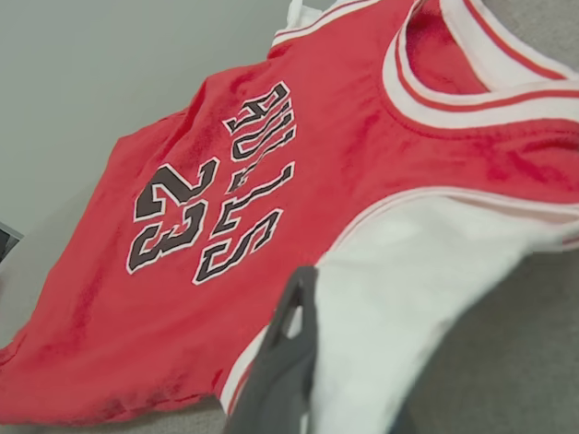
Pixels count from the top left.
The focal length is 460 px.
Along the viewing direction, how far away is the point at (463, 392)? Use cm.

14.1cm.

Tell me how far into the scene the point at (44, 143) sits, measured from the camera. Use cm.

95.9cm.

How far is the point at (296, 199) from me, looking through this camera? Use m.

0.237m.

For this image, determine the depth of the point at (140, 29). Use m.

0.767m.

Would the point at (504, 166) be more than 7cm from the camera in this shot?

Yes.

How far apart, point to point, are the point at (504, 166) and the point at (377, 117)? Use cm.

8.7cm.

